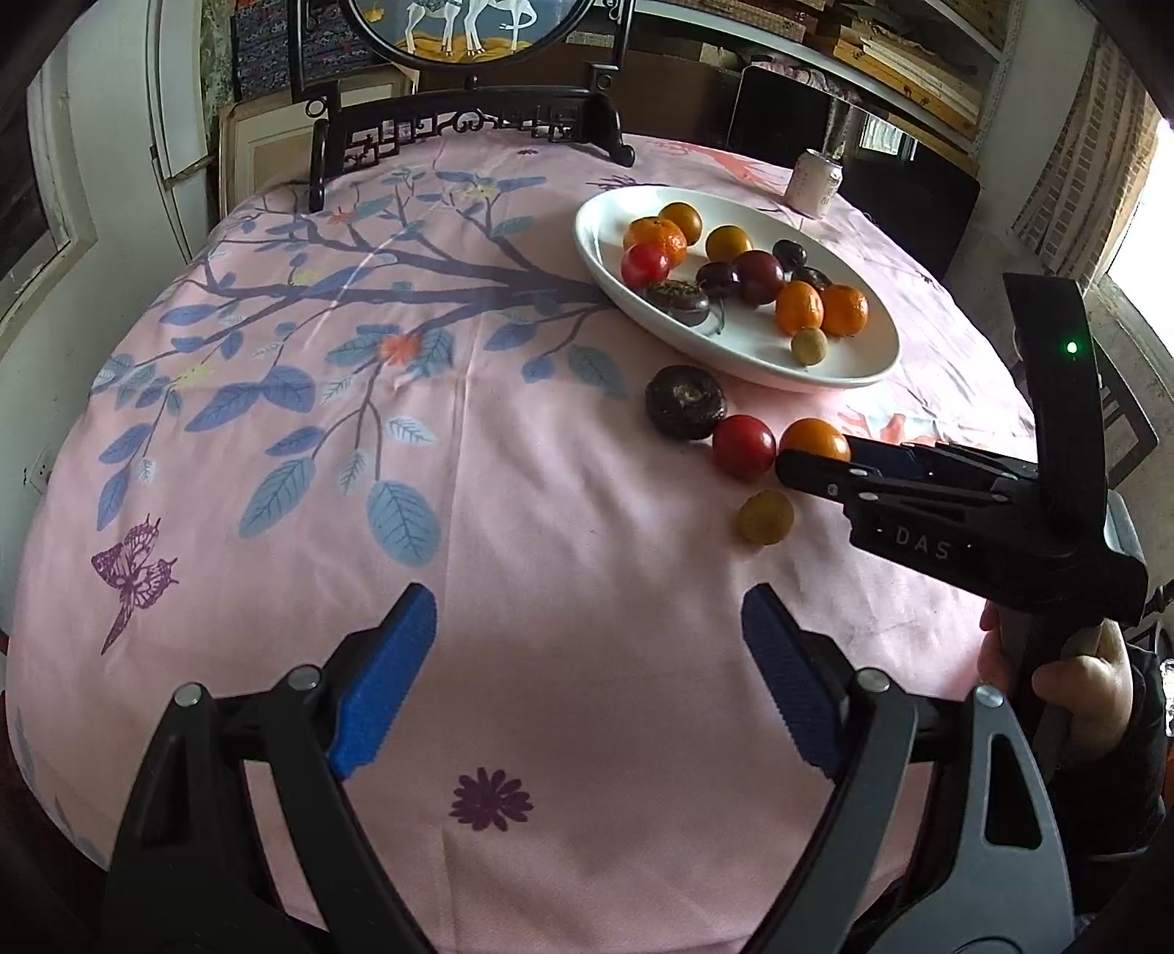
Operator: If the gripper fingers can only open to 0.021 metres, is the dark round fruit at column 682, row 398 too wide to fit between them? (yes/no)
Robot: Yes.
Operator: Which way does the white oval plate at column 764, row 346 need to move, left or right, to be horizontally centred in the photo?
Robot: Left.
